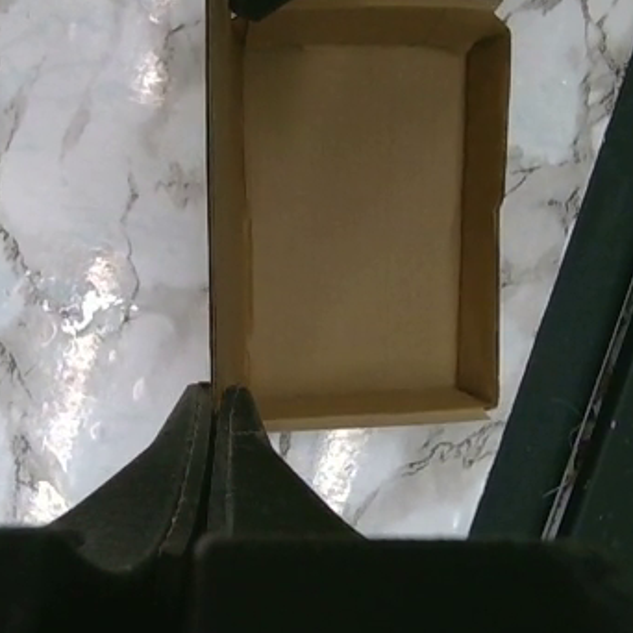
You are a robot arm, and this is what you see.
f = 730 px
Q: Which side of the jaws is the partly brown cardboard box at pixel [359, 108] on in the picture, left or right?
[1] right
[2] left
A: [1]
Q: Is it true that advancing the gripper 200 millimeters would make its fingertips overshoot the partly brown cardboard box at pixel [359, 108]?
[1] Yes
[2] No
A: [1]
